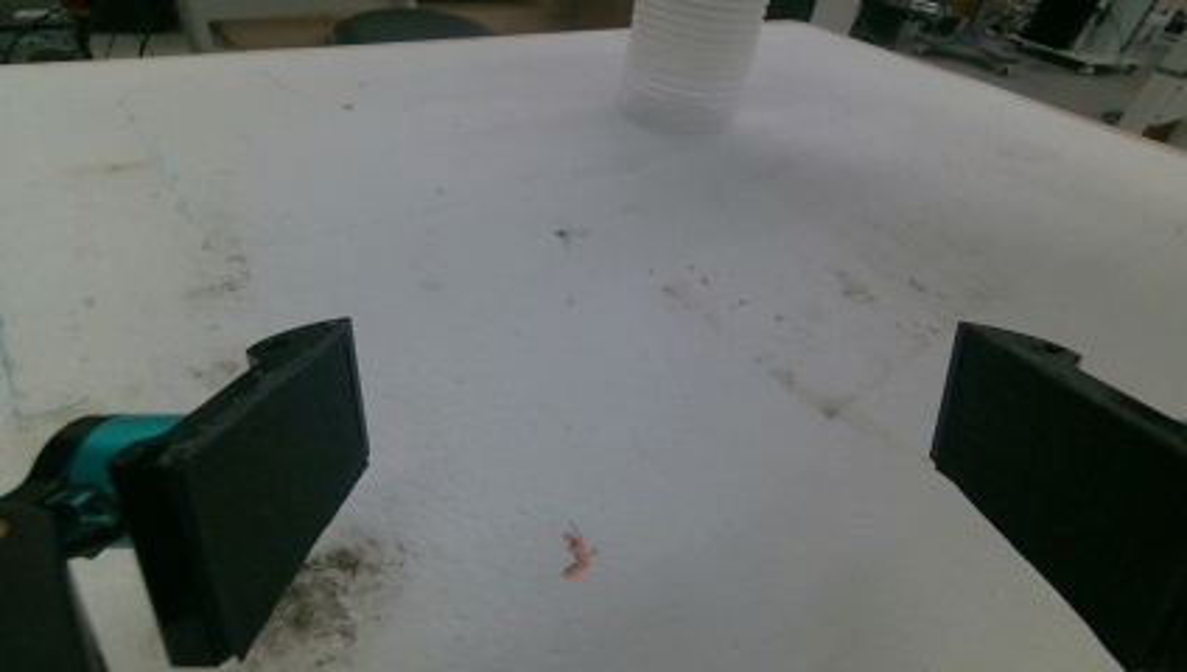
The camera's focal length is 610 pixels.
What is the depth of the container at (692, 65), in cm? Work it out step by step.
Physical span ≈ 6.8 cm
Edges: (625, 67), (748, 67)
Apparent span = 748 − 625 = 123 px
Depth = focal length × physical span ÷ apparent span = 610 × 6.8 ÷ 123 = 33.7 cm
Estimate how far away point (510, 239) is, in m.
0.236
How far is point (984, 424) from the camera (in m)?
0.085
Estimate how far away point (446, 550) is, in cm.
13.4
